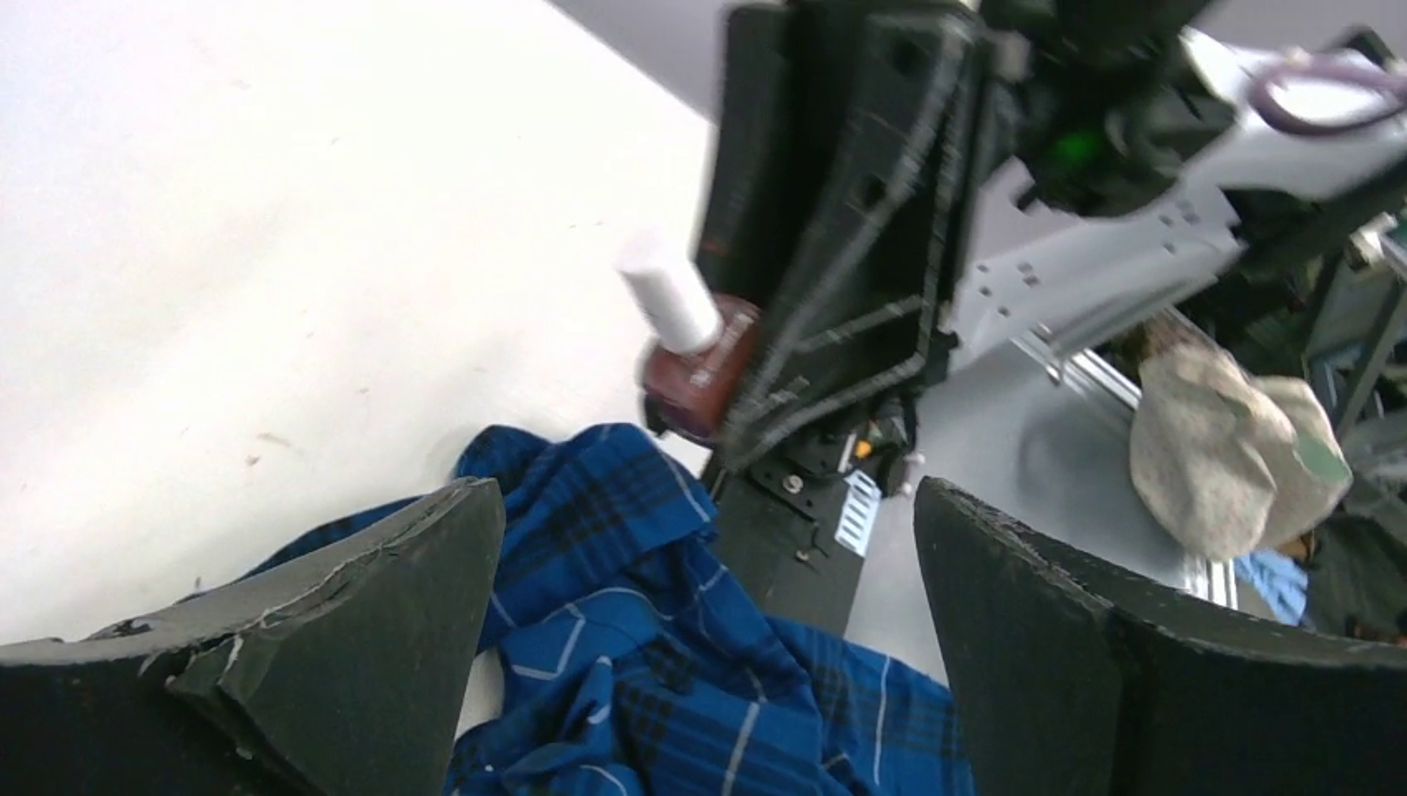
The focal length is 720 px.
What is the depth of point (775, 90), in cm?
20.3
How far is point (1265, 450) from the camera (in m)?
0.688
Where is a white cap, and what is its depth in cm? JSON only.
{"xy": [657, 269], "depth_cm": 16.2}
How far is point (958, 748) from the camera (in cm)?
49.6
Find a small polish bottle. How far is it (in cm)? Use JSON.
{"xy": [701, 322], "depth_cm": 17.9}
